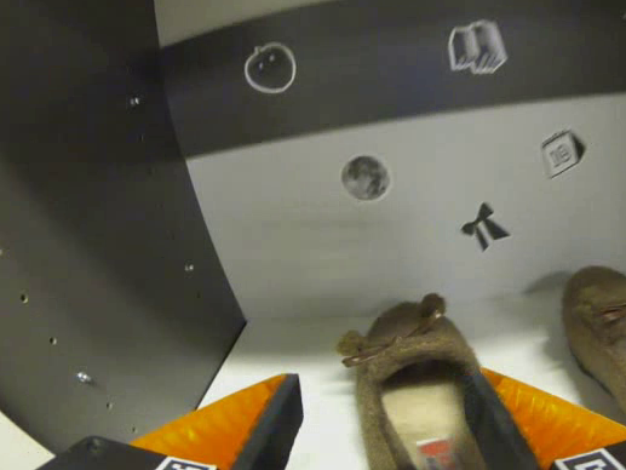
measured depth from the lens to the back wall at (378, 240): 33 cm.
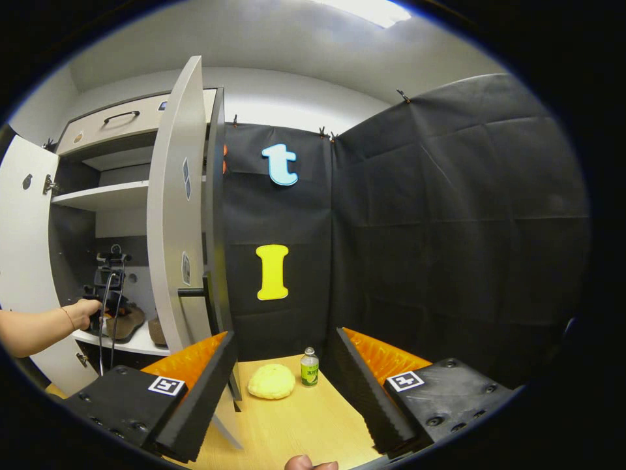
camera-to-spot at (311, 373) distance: 59 cm.
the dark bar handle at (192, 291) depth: 17 cm.
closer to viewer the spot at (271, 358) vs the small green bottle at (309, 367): The small green bottle at (309, 367).
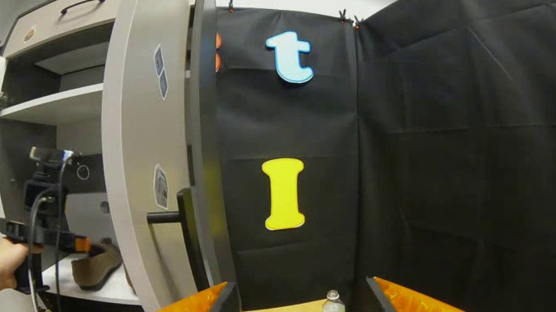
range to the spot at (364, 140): 112 cm.
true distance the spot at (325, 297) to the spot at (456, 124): 106 cm.
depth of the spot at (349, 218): 114 cm.
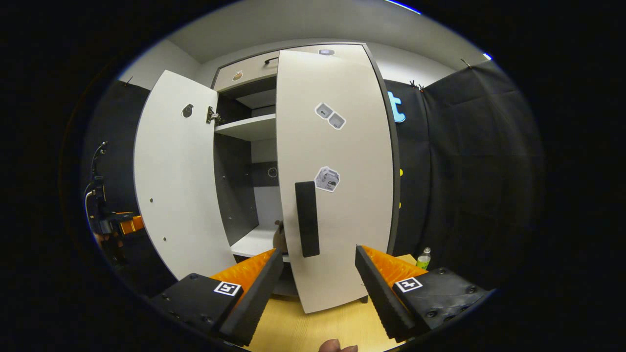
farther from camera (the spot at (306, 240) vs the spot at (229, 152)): The spot at (229, 152).
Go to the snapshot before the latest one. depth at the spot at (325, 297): 111 cm.
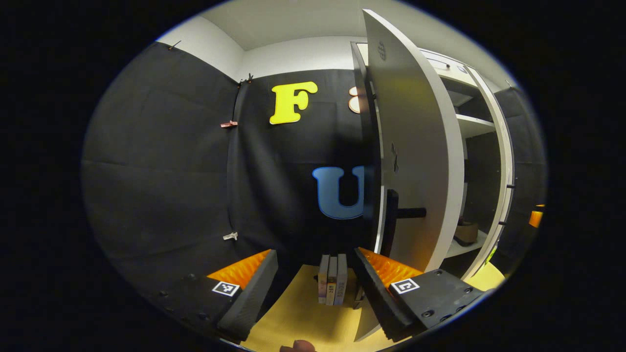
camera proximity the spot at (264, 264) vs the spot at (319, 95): The spot at (264, 264).
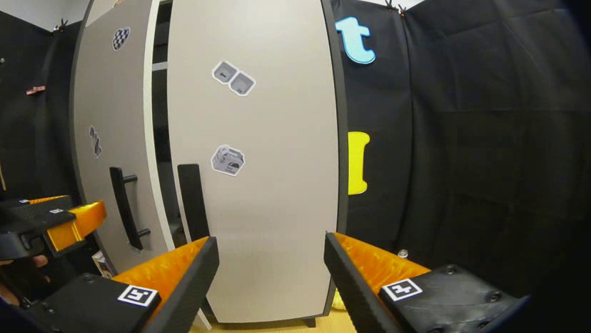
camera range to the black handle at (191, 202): 32 cm.
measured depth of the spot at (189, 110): 30 cm.
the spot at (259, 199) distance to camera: 35 cm.
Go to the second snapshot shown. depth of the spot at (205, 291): 17 cm.
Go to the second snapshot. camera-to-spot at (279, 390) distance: 51 cm.
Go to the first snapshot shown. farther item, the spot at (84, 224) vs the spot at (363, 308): The spot at (363, 308).
